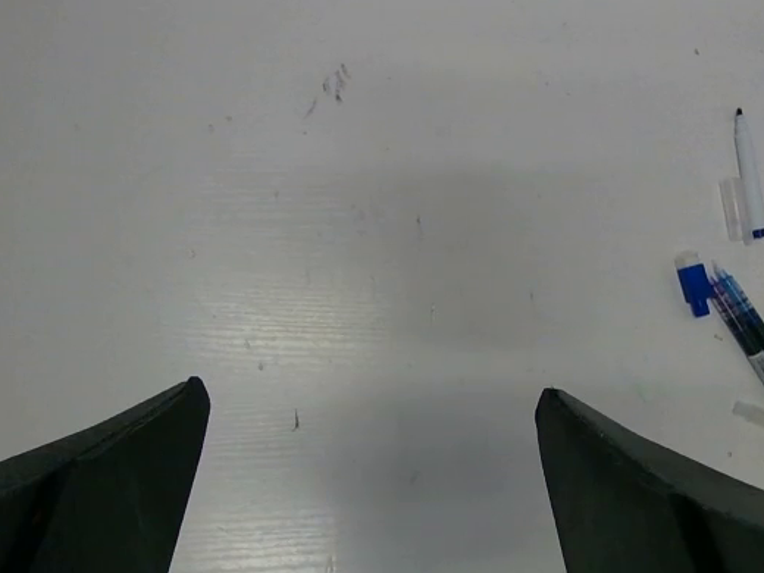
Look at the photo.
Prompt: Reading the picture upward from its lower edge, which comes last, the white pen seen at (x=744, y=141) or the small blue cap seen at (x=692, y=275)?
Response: The white pen

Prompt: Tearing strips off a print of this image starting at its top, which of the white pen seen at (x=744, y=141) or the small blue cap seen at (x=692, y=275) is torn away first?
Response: The white pen

